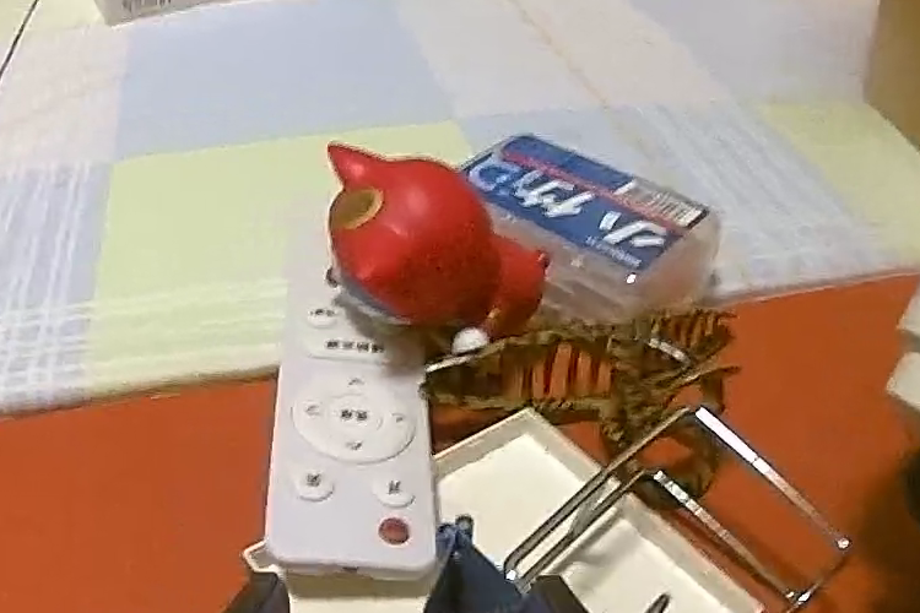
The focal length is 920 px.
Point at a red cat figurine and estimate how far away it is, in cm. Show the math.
Location: (418, 254)
Opposite edges: (416, 325), (445, 164)
Apparent span = √((445 − 416)² + (325 − 164)²) = 164 px
Physical span ≈ 4.4 cm
Depth = focal length × physical span / apparent span = 920 × 4.4 / 164 = 24.7 cm
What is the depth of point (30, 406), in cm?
25.7
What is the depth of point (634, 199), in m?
0.28
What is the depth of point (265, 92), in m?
0.41
